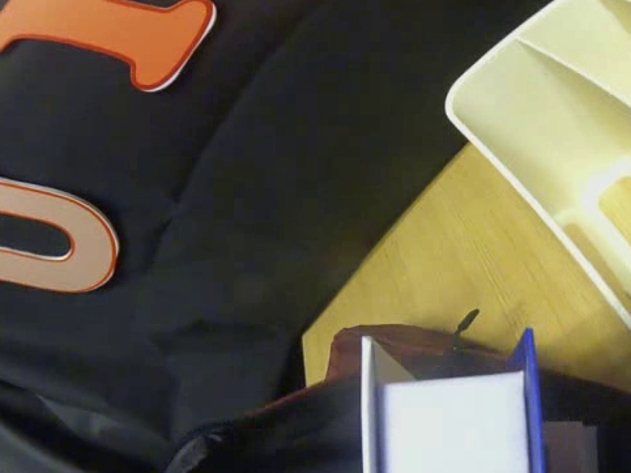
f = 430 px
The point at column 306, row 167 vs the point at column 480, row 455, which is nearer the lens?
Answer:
The point at column 480, row 455
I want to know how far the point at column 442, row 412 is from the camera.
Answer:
8.1 centimeters
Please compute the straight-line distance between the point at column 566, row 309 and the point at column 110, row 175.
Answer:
50.7 centimeters
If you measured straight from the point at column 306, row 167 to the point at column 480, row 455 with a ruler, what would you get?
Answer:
46.2 centimeters
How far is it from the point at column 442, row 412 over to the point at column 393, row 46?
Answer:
42.7 centimeters
